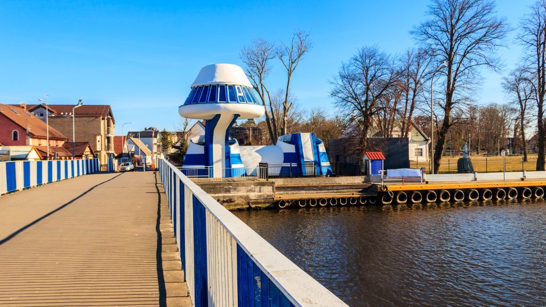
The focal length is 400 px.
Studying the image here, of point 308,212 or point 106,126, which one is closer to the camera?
point 308,212

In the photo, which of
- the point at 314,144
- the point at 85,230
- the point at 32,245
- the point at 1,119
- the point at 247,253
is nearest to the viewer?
the point at 247,253

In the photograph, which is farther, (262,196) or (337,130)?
(337,130)

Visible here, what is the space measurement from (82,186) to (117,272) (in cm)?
1678

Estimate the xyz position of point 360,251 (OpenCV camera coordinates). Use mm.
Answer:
(3581, 3995, 16297)

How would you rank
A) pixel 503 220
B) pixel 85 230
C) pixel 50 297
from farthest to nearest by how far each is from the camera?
pixel 503 220
pixel 85 230
pixel 50 297

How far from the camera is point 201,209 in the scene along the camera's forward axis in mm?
4082

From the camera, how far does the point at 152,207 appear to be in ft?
43.0

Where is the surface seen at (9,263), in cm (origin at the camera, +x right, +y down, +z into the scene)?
(-421, 176, 638)

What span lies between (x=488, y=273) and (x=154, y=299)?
39.6 feet

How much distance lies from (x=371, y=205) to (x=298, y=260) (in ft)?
50.3

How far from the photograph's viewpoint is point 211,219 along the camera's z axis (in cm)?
340

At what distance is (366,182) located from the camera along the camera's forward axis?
32.1 meters

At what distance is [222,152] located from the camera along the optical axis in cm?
3400

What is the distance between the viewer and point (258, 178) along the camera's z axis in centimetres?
2983

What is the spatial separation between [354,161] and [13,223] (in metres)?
34.9

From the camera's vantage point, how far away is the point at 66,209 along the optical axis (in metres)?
12.3

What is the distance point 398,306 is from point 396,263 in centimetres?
376

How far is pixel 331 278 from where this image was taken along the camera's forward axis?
13.3 metres

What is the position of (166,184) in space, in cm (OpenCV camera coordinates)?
(-419, 123, 1570)

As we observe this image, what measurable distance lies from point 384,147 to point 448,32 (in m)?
12.6

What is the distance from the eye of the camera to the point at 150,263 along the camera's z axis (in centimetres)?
657

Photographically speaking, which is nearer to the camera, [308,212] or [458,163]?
[308,212]
